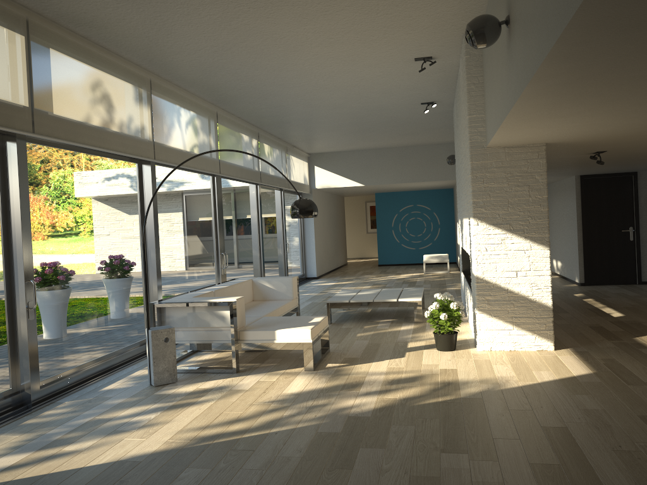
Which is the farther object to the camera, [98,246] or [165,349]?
[98,246]

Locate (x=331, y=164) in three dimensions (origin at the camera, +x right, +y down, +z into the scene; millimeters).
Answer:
(190, -1704, 13477)

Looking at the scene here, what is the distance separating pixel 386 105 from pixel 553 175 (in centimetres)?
325

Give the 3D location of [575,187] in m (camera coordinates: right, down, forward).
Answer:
(4.44, -0.85, 9.88)

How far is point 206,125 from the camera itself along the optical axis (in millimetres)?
7587

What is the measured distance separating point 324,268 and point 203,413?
1068 cm

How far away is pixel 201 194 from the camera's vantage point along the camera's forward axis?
747 centimetres

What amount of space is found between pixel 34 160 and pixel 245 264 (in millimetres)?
4775

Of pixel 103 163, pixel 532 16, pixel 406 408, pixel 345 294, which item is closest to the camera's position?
pixel 532 16

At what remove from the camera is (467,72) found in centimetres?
536

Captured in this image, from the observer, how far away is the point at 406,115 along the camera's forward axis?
30.5 ft

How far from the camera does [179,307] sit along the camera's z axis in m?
5.19

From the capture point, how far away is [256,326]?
523 centimetres

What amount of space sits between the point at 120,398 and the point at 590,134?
4.46 metres

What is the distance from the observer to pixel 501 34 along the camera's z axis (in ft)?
12.5

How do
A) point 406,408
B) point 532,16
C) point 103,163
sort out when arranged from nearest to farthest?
point 532,16, point 406,408, point 103,163

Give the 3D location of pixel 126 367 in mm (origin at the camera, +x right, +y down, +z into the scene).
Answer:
(-1907, 1281, 5412)

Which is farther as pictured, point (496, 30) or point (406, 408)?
point (406, 408)

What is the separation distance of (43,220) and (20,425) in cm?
162

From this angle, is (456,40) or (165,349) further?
(456,40)

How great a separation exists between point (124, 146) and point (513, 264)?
3.96m

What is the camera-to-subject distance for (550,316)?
207 inches

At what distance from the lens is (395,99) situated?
8055 millimetres
